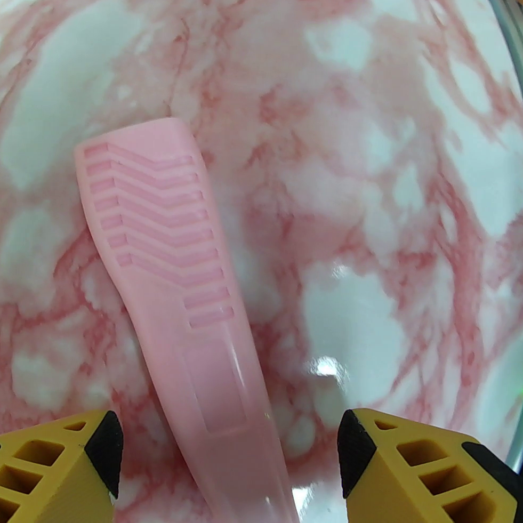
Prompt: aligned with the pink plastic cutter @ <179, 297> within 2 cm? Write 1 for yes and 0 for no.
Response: 0

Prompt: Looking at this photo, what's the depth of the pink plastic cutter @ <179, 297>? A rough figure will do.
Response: About 9 cm from the camera.

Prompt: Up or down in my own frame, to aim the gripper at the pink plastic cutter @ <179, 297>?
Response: It's up in the gripper's frame.

